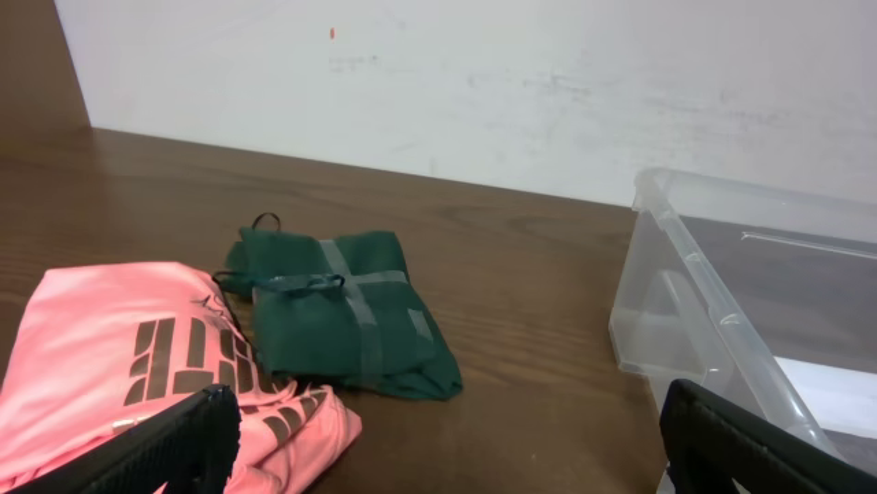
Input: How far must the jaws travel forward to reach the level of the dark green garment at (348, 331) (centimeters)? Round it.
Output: 15
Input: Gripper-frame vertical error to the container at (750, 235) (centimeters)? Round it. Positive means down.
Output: 7
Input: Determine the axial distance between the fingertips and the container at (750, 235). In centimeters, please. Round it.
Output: 25
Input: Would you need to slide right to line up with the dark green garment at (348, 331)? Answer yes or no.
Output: No.
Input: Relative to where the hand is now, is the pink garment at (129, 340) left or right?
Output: left
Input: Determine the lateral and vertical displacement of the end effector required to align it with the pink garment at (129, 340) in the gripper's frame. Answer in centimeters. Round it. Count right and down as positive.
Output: (-18, 9)
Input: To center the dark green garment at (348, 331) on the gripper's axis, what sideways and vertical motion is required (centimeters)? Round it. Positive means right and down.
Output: (-6, 9)
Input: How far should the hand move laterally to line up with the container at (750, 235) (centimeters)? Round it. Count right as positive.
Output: 25
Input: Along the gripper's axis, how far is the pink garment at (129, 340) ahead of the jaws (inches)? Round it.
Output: 5
